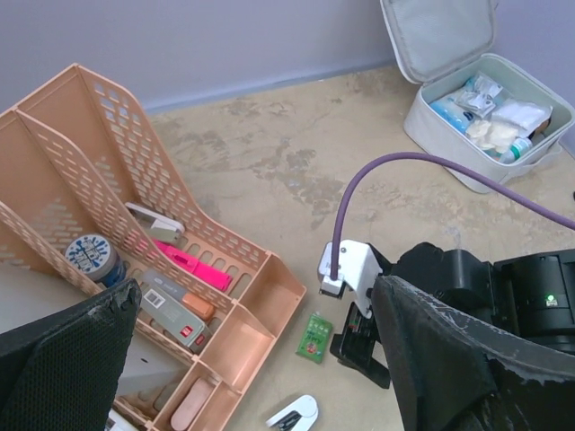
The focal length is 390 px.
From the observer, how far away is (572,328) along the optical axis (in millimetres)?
283

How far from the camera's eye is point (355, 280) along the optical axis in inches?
15.02

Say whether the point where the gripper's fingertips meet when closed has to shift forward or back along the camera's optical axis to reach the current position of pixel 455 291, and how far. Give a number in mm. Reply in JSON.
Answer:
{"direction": "forward", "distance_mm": 144}

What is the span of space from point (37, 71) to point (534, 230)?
886 millimetres

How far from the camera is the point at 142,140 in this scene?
46.1 cm

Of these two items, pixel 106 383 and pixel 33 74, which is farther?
pixel 33 74

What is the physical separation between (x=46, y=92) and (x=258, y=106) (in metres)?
0.44

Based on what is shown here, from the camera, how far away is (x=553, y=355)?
0.254 ft

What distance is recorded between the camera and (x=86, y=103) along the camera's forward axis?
0.44 meters

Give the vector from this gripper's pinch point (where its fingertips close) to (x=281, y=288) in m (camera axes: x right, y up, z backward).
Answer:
(0.000, -0.084, -0.432)

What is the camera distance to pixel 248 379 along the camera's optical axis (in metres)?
0.48

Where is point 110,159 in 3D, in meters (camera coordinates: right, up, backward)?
(-0.242, 0.077, -0.525)

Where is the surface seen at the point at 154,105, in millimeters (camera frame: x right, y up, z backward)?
(-260, 215, -755)

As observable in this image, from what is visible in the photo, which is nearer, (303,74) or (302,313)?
(302,313)

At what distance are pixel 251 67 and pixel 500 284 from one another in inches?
24.74

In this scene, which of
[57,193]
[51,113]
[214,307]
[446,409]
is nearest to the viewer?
[446,409]

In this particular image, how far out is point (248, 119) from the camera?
2.488 feet

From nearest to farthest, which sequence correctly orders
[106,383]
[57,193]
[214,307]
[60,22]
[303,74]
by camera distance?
[106,383]
[57,193]
[214,307]
[60,22]
[303,74]

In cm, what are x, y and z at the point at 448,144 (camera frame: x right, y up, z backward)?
(29.0, 12.8, -69.6)

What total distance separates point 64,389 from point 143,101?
2.422ft

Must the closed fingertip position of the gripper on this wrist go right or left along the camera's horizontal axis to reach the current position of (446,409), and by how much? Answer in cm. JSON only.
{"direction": "right", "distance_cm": 4.9}

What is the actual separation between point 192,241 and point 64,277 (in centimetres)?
18.3

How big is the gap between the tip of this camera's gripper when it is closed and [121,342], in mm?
53

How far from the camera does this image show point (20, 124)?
38.0 cm

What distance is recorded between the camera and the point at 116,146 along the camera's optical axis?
0.51 m

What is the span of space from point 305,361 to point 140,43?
57.8 centimetres
